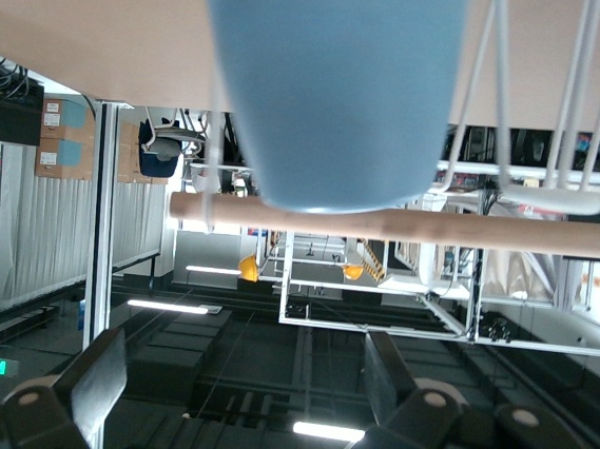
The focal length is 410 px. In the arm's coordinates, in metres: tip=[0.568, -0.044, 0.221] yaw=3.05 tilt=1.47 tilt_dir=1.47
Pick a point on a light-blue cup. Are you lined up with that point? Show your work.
Light-blue cup: pixel (336, 35)
Where the gripper would land if lowered straight down: (257, 219)
Gap right in the picture ≈ 0.017 m
Gap up in the picture ≈ 0.067 m
Picture right, in the arm's axes = (cos(yaw), sin(yaw)) = (cos(3.05), sin(3.05)) = (-0.996, 0.091)
Picture up, in the arm's axes = (-sin(yaw), cos(yaw)) = (-0.091, -0.996)
Move = gap right · picture right + gap up · picture up = 0.017 · (-0.996, 0.091) + 0.067 · (-0.091, -0.996) = (-0.023, -0.065) m
New position = tip + move = (0.568, -0.044) + (-0.023, -0.065) = (0.545, -0.109) m
Length of the move = √((-0.023)² + (-0.065)²) = 0.069 m
Lined up (within 0.02 m)? 0.069 ≥ 0.02, so no
